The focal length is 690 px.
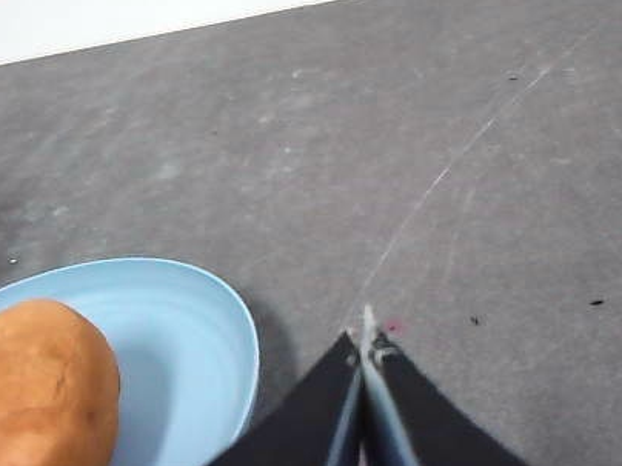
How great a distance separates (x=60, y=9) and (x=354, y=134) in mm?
470

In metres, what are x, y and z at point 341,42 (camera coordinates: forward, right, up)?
(0.633, 0.028, 0.176)

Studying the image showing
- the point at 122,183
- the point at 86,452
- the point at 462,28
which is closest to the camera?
the point at 86,452

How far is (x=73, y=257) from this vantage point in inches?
16.86

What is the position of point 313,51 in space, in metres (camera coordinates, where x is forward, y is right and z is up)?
(0.629, 0.002, 0.166)

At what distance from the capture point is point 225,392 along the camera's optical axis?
0.296m

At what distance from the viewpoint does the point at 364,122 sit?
0.486m

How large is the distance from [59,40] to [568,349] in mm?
708

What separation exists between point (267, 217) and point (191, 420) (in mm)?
151

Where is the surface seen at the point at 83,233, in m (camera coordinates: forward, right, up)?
(0.450, -0.142, 0.000)

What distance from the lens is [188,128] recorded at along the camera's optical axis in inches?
21.64

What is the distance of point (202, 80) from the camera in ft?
2.061

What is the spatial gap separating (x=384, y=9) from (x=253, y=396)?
20.28 inches

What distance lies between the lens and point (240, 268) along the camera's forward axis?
0.379 m

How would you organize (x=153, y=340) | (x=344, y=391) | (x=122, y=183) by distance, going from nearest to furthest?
(x=344, y=391) → (x=153, y=340) → (x=122, y=183)

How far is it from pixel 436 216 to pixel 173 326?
0.148 m

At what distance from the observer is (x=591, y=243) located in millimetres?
324

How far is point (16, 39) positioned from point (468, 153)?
0.605 metres

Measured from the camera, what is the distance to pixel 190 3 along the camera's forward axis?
767mm

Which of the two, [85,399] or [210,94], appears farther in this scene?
[210,94]

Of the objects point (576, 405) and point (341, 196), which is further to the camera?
point (341, 196)

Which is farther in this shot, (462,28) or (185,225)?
(462,28)

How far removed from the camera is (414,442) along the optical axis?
0.087 m
